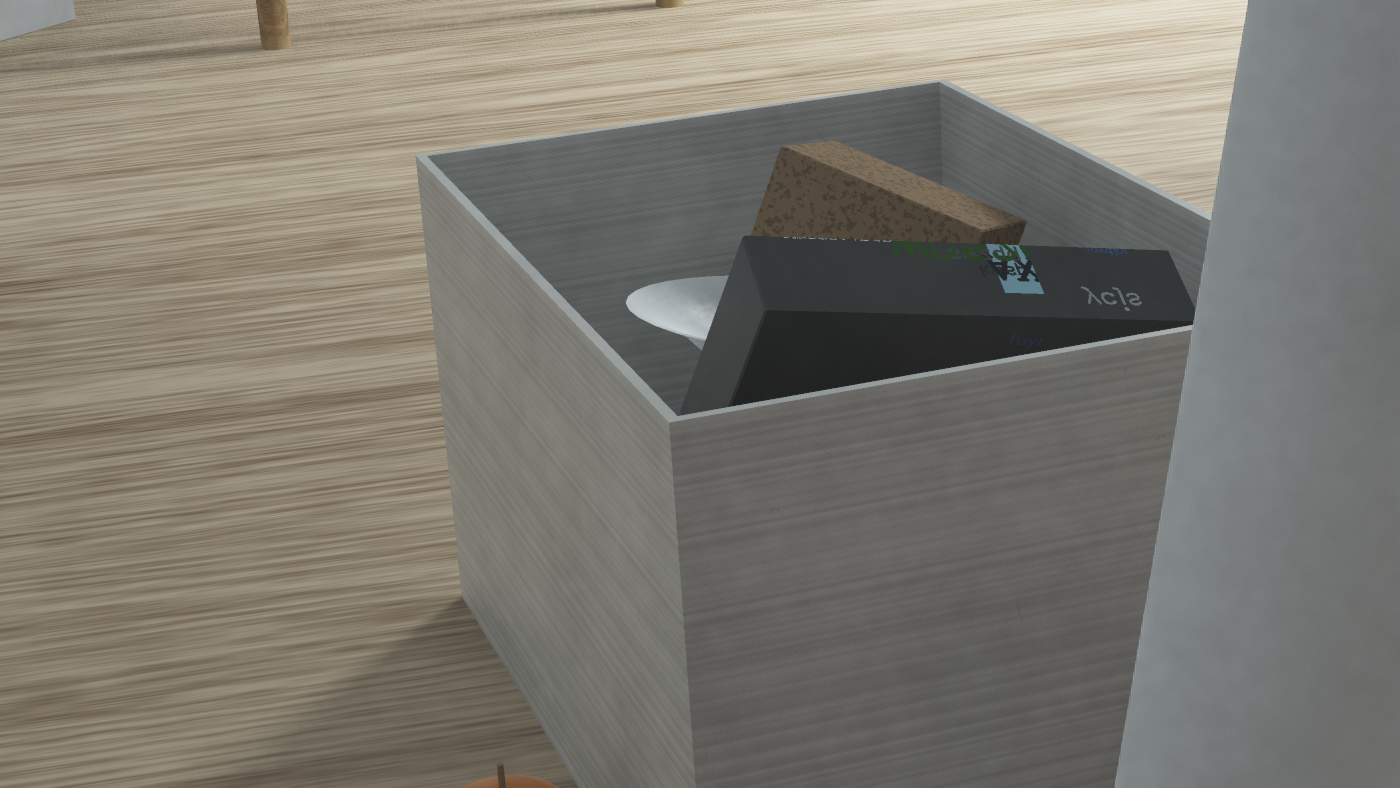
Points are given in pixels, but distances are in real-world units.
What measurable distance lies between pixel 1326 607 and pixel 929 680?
0.328 metres

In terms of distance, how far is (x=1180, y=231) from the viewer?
1.039 m

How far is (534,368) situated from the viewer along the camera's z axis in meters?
1.022

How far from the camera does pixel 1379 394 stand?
0.567 m

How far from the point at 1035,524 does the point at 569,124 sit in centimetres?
126.5

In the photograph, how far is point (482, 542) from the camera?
1.187 m

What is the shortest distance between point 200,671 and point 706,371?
0.348 m

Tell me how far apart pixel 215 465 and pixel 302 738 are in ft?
1.140

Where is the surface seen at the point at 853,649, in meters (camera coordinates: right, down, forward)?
(0.052, 0.087, 0.893)

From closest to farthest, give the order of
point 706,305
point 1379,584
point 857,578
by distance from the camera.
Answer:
point 1379,584, point 857,578, point 706,305

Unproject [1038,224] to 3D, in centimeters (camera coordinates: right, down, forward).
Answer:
(15.1, -7.6, 116.9)

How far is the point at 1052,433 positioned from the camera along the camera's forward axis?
891 millimetres

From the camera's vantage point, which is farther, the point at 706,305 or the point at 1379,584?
the point at 706,305

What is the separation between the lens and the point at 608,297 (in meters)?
1.232

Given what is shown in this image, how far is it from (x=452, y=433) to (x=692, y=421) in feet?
1.257

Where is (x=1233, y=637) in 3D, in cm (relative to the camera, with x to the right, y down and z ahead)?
(12.3, 5.6, 60.1)

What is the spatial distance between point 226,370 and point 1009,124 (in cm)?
60.8

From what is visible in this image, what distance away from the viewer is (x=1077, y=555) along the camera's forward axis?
910 millimetres

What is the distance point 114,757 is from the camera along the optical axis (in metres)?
1.127

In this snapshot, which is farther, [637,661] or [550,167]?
[550,167]

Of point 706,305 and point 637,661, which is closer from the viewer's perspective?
point 637,661

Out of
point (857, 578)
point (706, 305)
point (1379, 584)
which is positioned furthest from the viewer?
point (706, 305)

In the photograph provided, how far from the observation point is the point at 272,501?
1.392 m
